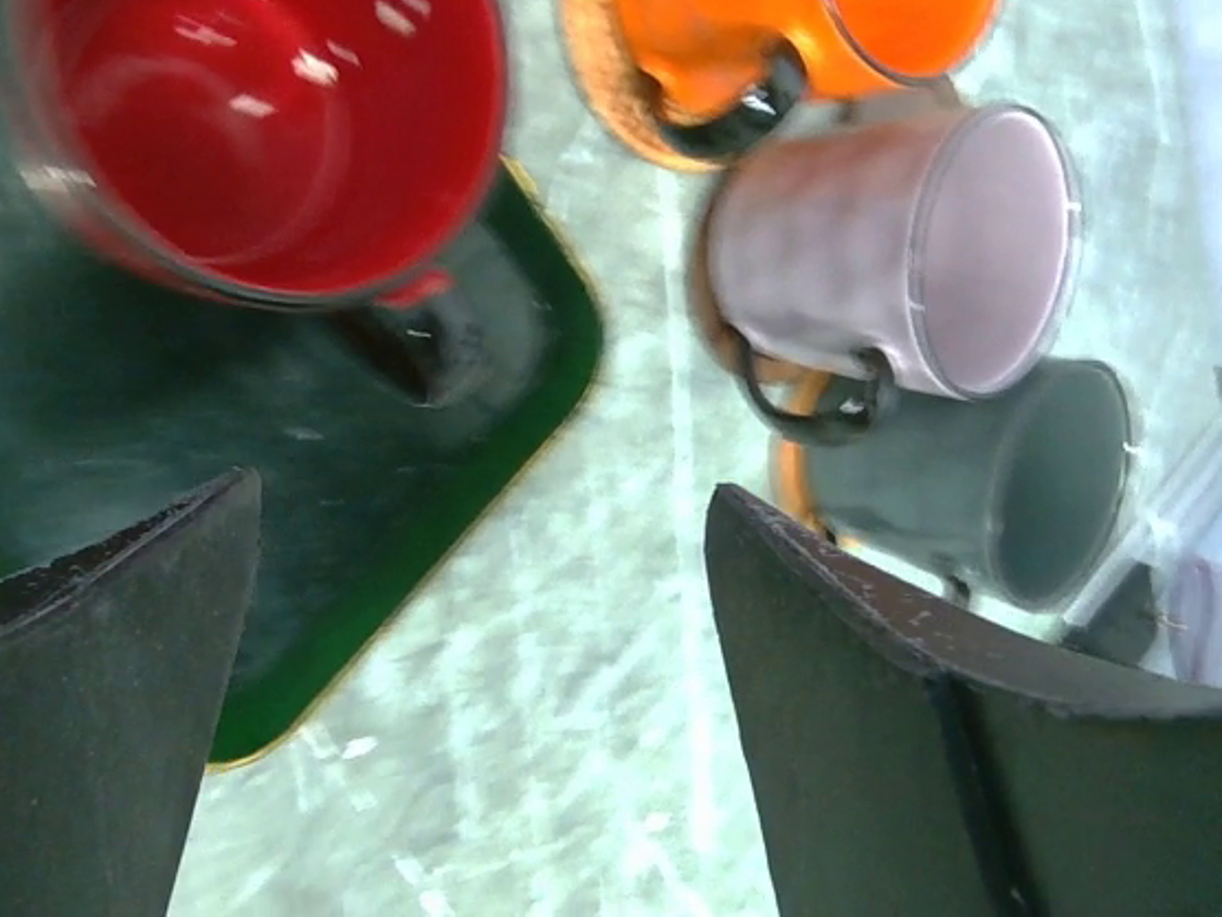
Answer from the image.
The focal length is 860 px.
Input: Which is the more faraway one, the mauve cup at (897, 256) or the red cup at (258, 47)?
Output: Comparing the red cup at (258, 47) and the mauve cup at (897, 256), the more distant object is the mauve cup.
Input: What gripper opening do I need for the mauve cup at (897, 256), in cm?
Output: The breadth of the mauve cup at (897, 256) is about 11.7 centimetres.
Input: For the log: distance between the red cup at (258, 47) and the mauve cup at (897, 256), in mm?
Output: In the real scene, the red cup at (258, 47) and the mauve cup at (897, 256) are separated by 178 millimetres, point to point.
